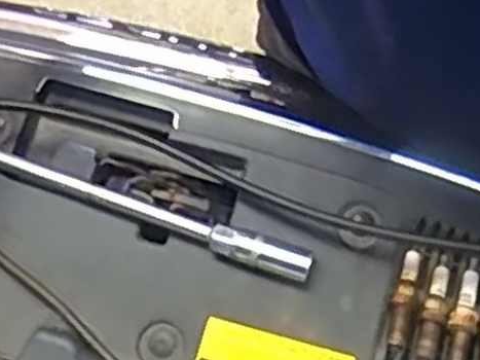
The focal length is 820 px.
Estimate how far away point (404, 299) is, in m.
0.519
